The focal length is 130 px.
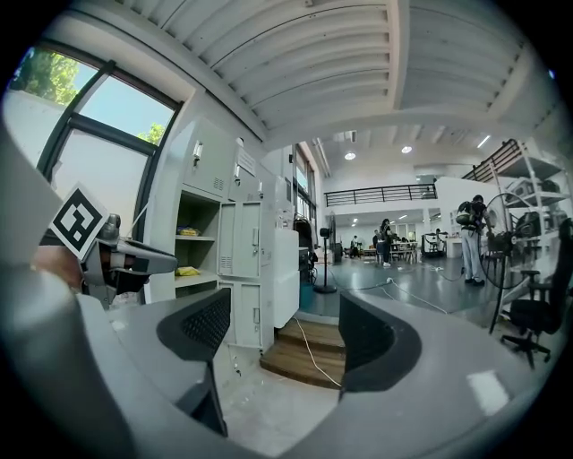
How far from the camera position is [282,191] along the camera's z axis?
5.399 ft

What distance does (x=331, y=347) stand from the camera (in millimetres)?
941

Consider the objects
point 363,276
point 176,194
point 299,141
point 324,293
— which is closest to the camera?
point 176,194

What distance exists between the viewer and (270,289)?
1134 mm

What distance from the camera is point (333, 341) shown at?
99.3cm

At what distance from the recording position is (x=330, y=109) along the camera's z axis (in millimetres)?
1426

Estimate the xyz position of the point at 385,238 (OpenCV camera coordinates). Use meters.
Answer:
(3.115, 0.395, 3.629)

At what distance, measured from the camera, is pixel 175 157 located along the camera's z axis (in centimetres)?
58.2

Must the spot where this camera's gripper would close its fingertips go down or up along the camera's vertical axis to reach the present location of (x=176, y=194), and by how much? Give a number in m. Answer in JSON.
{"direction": "up", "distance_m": 0.189}

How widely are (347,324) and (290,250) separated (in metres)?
1.392

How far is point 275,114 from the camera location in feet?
5.176

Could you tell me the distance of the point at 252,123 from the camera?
156.5 centimetres

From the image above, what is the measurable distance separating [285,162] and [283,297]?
2.444 m

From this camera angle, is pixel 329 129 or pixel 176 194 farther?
pixel 329 129

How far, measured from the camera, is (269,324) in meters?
1.062

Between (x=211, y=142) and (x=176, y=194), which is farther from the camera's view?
(x=211, y=142)

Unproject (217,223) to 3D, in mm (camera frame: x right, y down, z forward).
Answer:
(-406, -10, 759)

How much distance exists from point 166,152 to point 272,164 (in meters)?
1.673

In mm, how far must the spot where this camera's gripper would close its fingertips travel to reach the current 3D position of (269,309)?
1224

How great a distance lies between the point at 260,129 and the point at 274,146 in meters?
0.337

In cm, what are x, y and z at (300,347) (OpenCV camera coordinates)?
(14.8, 117.7, 103.9)

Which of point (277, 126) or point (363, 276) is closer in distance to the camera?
point (277, 126)

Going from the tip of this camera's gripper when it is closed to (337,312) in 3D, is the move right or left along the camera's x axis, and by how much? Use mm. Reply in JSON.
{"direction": "right", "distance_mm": 647}

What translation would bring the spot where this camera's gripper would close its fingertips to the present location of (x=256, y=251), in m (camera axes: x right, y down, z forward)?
(-0.143, 0.085, 0.590)

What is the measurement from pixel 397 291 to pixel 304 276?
5.307 ft

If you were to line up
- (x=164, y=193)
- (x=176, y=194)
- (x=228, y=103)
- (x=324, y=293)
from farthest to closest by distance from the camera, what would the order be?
1. (x=324, y=293)
2. (x=228, y=103)
3. (x=164, y=193)
4. (x=176, y=194)

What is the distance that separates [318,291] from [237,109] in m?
2.905
